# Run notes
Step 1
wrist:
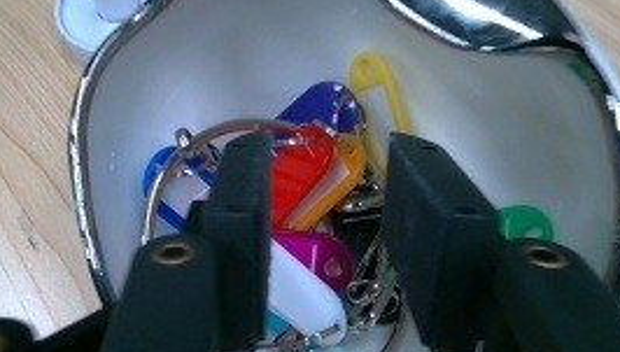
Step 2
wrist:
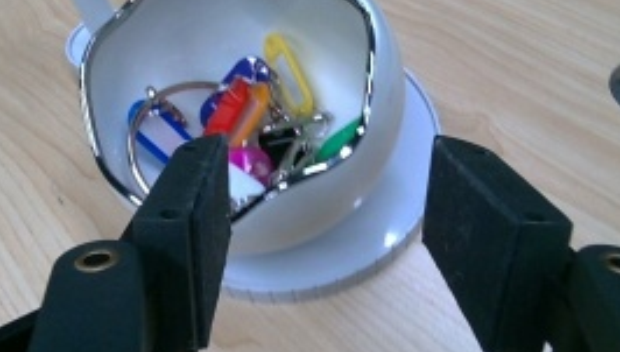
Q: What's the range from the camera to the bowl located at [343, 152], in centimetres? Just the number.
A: 17
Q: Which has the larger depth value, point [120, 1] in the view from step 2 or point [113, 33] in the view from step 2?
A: point [120, 1] in the view from step 2
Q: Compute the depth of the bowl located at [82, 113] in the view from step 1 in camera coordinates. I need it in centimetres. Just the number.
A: 12
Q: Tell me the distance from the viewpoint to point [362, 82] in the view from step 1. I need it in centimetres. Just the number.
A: 18
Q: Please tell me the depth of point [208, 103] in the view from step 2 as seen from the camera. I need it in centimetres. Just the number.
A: 26
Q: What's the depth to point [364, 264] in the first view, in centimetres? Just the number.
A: 17
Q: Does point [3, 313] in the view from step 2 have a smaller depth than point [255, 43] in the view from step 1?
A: Nope
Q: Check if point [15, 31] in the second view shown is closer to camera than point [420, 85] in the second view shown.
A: Nope
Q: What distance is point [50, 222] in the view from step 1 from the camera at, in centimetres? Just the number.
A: 20
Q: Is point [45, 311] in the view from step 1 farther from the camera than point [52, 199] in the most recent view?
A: Nope
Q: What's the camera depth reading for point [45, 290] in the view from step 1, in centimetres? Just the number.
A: 19
